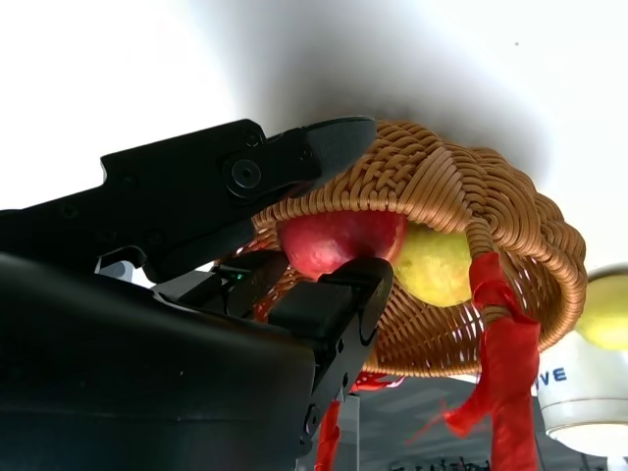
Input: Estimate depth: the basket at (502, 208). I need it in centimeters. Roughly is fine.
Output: 16 cm or so.
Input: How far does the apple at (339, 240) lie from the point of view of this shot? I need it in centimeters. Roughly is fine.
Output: About 17 cm.
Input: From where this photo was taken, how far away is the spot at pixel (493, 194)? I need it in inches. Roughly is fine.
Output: 6 in from the camera.
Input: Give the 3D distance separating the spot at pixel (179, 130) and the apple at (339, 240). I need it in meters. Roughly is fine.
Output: I'd say 0.13 m.
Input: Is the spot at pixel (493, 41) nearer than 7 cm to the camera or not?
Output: Nope.
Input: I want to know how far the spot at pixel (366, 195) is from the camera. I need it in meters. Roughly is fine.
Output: Its depth is about 0.14 m.
